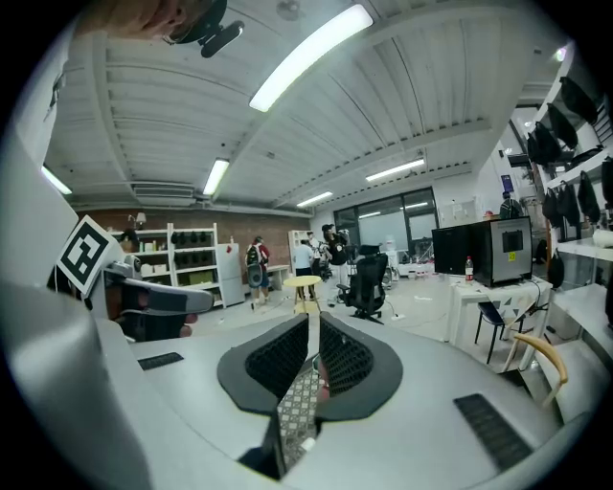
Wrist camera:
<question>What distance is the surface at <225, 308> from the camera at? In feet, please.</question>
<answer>The camera is 9.6 ft from the surface at <225, 308>.</answer>
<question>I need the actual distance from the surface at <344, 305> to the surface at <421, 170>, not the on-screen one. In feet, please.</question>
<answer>Looks like 12.8 ft.</answer>
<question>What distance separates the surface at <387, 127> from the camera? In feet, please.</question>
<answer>It's about 5.7 ft away.</answer>
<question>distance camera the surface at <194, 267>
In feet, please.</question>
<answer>The depth is 8.6 ft.</answer>
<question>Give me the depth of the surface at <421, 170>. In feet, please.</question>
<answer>Close to 9.9 ft.</answer>
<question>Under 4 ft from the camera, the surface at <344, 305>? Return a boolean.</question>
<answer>False</answer>
